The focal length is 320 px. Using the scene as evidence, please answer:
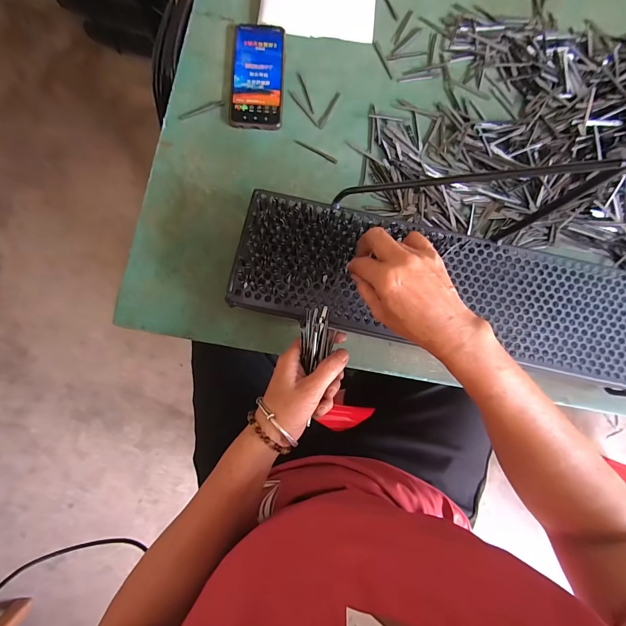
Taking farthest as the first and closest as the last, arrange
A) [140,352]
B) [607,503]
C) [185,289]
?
[140,352], [185,289], [607,503]

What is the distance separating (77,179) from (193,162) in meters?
0.858

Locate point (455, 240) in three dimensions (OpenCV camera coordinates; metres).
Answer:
(0.175, -0.088, 0.390)

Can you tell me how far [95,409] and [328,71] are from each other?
1.086 meters

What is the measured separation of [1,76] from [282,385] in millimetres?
1475

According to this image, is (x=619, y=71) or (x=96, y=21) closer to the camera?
(x=619, y=71)

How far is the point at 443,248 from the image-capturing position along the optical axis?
38.4cm

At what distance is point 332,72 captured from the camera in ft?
1.606

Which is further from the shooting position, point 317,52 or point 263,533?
point 317,52

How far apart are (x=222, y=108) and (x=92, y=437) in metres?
1.011

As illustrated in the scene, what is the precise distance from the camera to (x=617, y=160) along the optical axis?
0.237m

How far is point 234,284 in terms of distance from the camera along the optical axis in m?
0.367

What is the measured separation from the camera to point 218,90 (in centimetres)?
47.1

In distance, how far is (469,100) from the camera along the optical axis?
49.5 centimetres

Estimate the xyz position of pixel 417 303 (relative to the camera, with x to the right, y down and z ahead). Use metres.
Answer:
(0.088, -0.008, 0.267)

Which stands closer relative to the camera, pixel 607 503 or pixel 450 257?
pixel 607 503

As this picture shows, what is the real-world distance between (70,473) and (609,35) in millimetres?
1596

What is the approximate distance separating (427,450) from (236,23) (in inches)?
27.86

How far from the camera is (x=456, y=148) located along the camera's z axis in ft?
1.567

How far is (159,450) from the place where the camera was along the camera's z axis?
1.002m

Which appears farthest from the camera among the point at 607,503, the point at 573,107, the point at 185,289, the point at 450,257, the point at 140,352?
the point at 140,352

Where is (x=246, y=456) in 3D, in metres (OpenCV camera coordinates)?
(-0.062, 0.135, 0.299)

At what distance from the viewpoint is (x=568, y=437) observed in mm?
262
